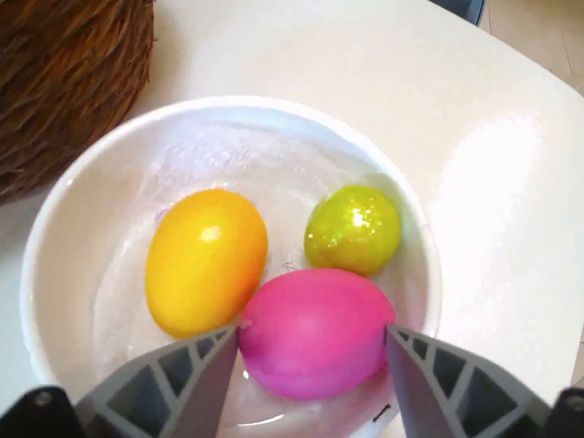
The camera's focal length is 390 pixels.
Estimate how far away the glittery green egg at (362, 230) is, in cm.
14.5
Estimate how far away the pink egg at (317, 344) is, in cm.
12.2
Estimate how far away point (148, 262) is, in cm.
13.3
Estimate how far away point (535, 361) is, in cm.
17.8
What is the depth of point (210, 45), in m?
0.243
